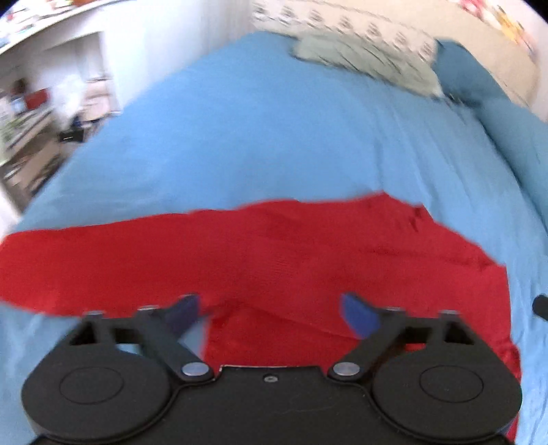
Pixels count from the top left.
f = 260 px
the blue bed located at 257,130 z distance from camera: 463 millimeters
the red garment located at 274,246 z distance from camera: 303 millimeters
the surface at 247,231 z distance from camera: 311 millimeters
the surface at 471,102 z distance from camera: 857 millimeters
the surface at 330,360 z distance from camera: 229 millimeters
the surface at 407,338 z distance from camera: 79 millimeters
